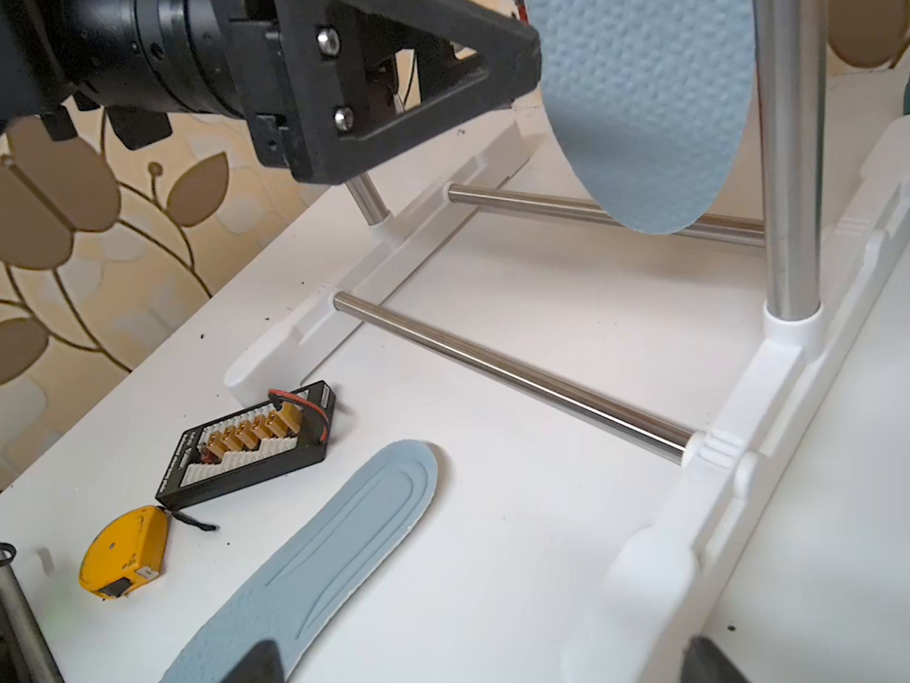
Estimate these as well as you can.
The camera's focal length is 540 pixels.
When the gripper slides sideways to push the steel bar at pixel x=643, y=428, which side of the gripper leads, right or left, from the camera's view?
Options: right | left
right
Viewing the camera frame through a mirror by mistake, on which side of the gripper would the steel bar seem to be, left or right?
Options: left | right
left
